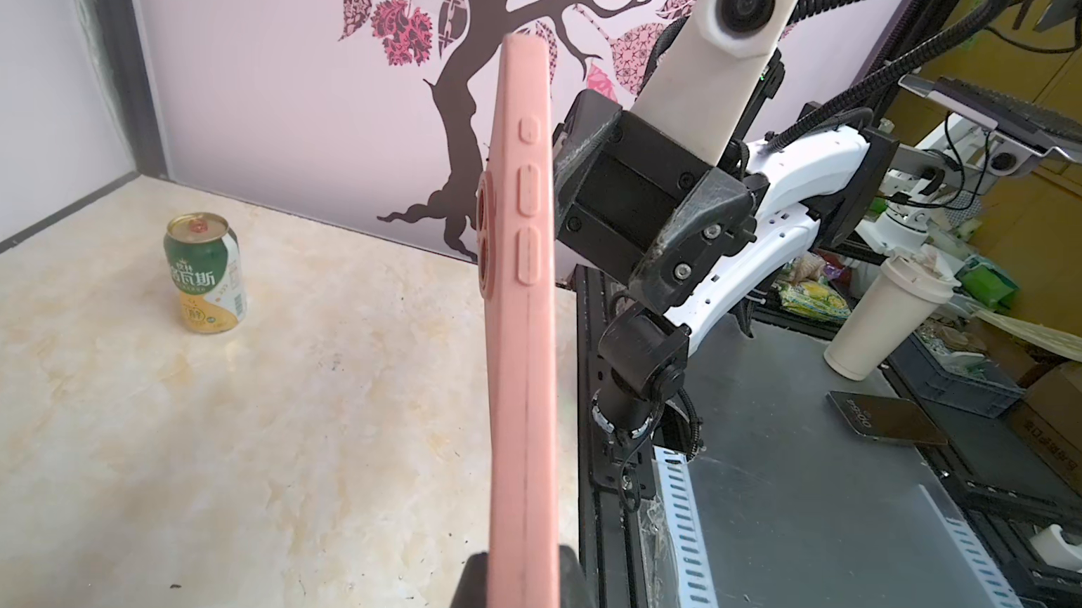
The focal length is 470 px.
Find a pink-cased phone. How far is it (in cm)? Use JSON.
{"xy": [513, 186], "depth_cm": 9.1}
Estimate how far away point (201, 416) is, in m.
0.459
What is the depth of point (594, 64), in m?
0.673
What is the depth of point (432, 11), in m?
0.659
